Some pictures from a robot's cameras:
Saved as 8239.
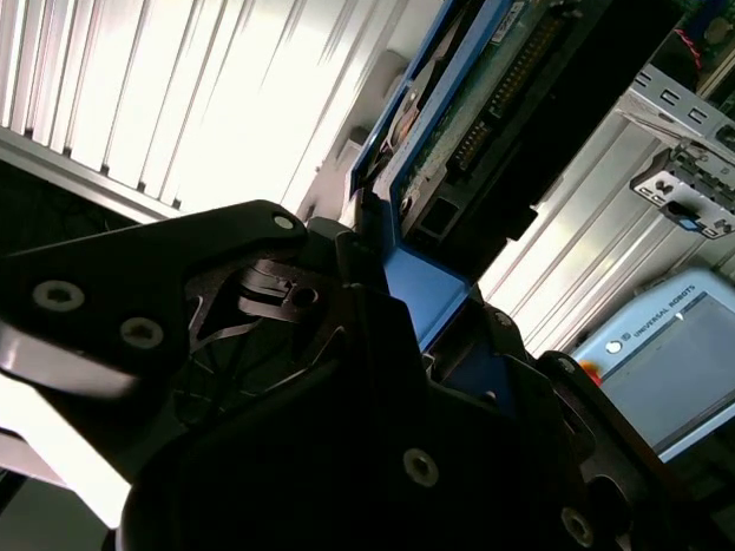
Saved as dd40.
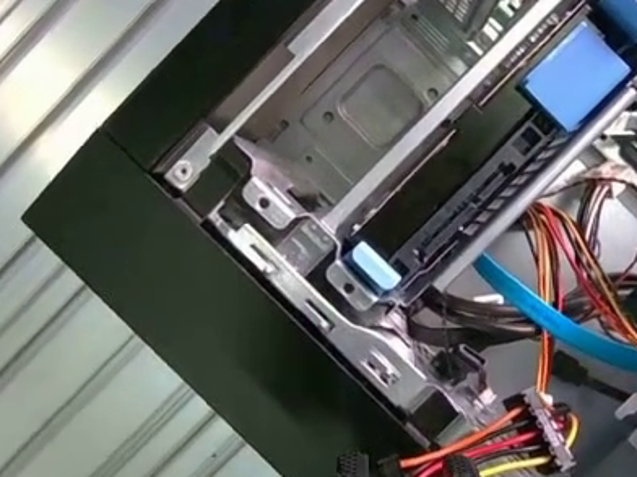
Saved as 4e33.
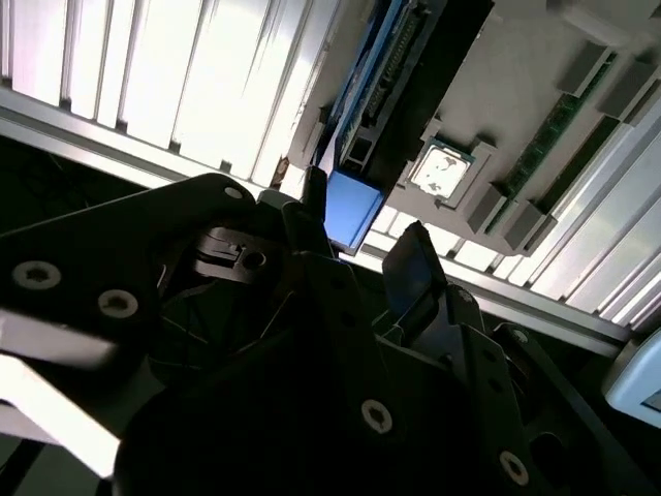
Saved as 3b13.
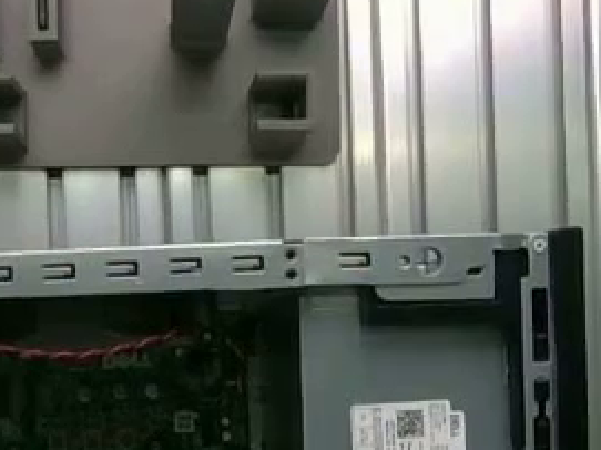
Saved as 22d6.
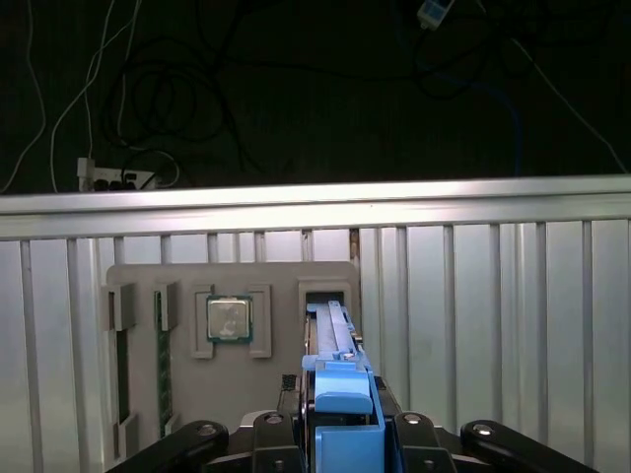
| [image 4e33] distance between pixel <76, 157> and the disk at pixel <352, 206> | 0.257 meters |
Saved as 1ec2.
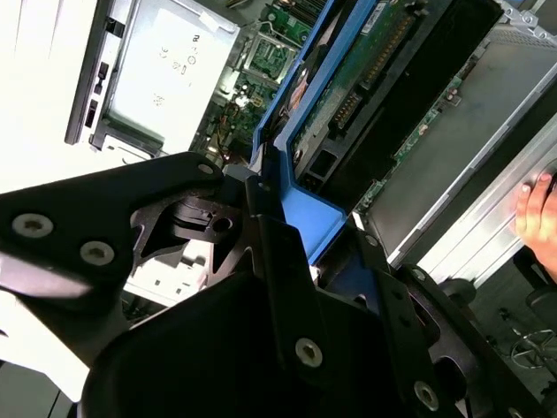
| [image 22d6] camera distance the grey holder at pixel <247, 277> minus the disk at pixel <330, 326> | 0.114 meters |
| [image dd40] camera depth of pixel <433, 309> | 0.288 meters |
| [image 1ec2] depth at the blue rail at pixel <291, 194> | 0.132 meters |
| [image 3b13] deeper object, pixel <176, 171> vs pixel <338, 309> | pixel <176, 171> |
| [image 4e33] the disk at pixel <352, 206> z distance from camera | 0.152 meters |
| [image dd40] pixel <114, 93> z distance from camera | 0.363 meters |
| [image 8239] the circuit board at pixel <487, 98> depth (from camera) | 0.117 meters |
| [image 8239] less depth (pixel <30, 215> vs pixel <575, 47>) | pixel <575, 47> |
